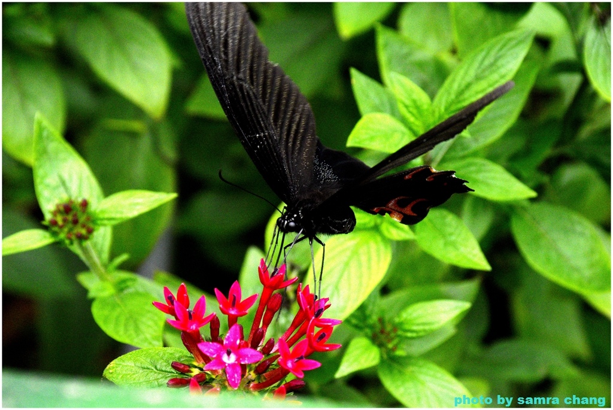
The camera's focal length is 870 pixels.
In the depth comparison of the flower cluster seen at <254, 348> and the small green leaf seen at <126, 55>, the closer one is the flower cluster.
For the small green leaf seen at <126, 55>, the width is 0.03 meters.
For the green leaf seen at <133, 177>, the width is 0.03 meters.
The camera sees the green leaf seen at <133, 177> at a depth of 0.38 meters.
